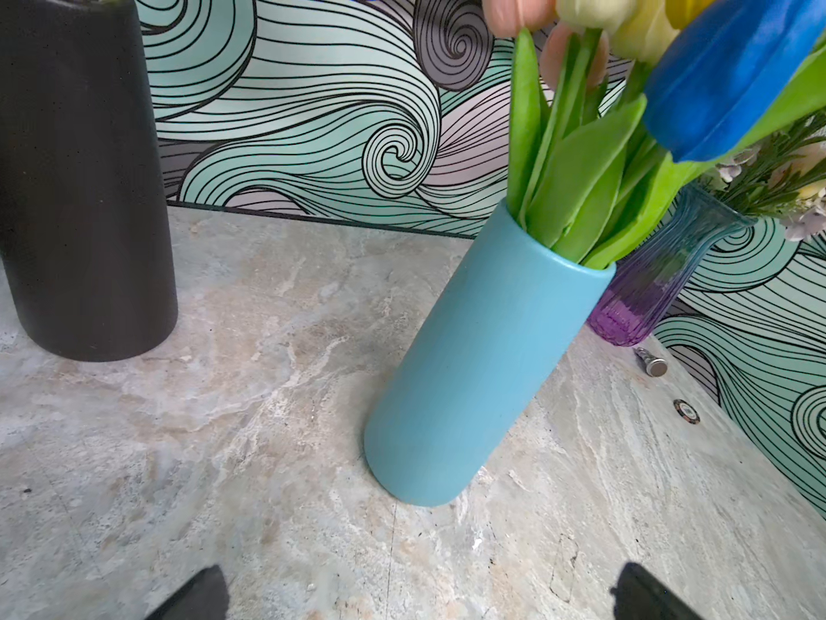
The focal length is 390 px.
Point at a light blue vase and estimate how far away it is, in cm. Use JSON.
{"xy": [514, 306], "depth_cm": 20.5}
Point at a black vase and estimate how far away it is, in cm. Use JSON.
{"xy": [49, 66], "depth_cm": 18.4}
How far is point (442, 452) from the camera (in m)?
0.276
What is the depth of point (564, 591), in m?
0.327
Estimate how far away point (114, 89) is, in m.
0.205
